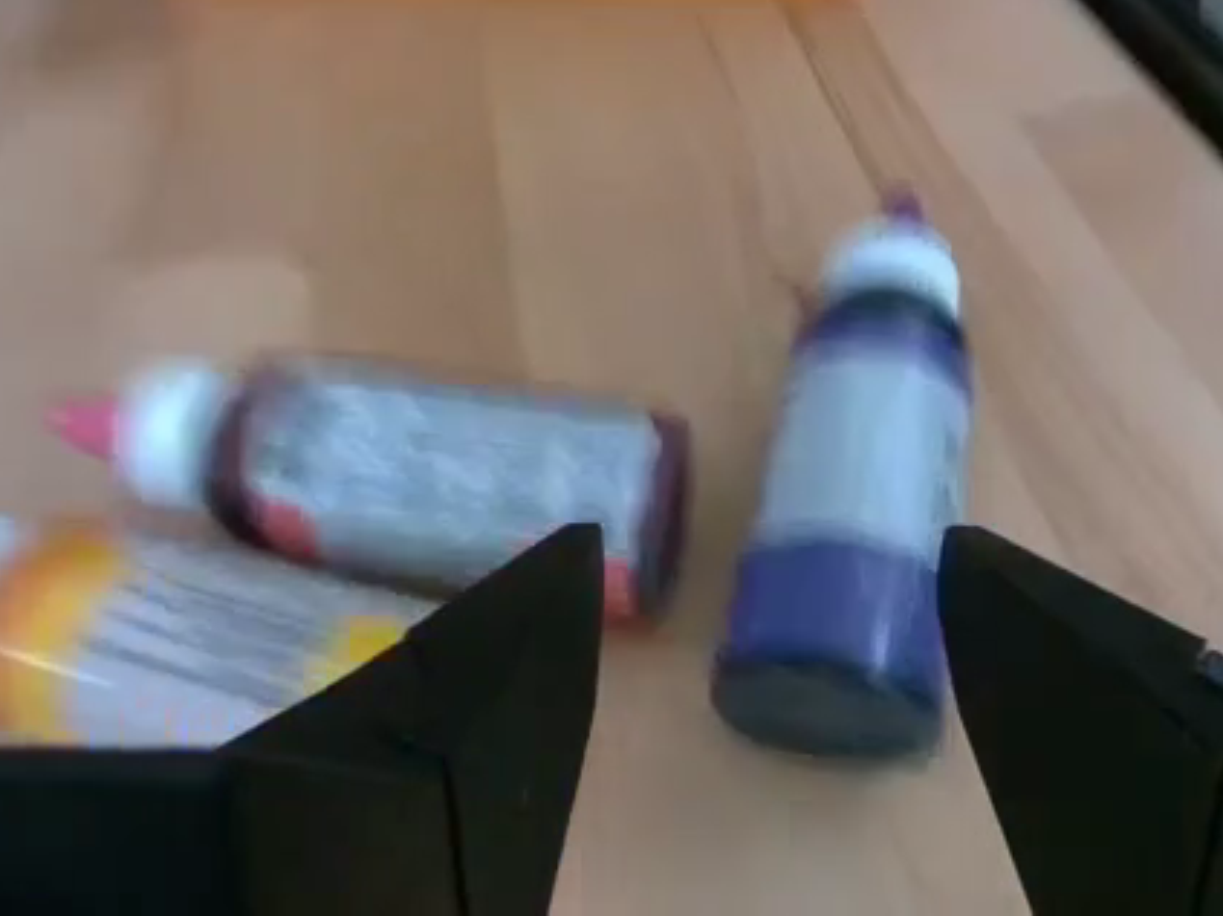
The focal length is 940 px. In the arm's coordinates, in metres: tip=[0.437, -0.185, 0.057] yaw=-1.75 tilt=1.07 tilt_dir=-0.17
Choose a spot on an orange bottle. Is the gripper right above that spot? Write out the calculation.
Orange bottle: at (70, 622)
Spot straight below the gripper: (757, 707)
Gap right in the picture ≈ -0.101 m
Gap up in the picture ≈ 0.009 m
Picture right, in the arm's axes = (cos(yaw), sin(yaw)) = (cos(-1.75), sin(-1.75)) = (-0.178, -0.984)
Picture up, in the arm's axes = (-sin(yaw), cos(yaw)) = (0.984, -0.178)
Move = gap right × picture right + gap up × picture up = -0.101 × (-0.178, -0.984) + 0.009 × (0.984, -0.178) = (0.027, 0.098) m
New position = tip + move = (0.437, -0.185) + (0.027, 0.098) = (0.464, -0.087) m
Length of the move = √(0.027² + 0.098²) = 0.102 m
Lined up (within 0.02 m)? 0.102 ≥ 0.02, so no
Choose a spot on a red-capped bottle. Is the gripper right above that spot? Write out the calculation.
Red-capped bottle: at (371, 466)
Spot straight below the gripper: (757, 707)
Gap right in the picture ≈ -0.062 m
Gap up in the picture ≈ 0.037 m
Picture right, in the arm's axes = (cos(yaw), sin(yaw)) = (cos(-1.75), sin(-1.75)) = (-0.178, -0.984)
Picture up, in the arm's axes = (-sin(yaw), cos(yaw)) = (0.984, -0.178)
Move = gap right × picture right + gap up × picture up = -0.062 × (-0.178, -0.984) + 0.037 × (0.984, -0.178) = (0.047, 0.054) m
New position = tip + move = (0.437, -0.185) + (0.047, 0.054) = (0.484, -0.131) m
Length of the move = √(0.047² + 0.054²) = 0.072 m
Lined up (within 0.02 m)? 0.072 ≥ 0.02, so no
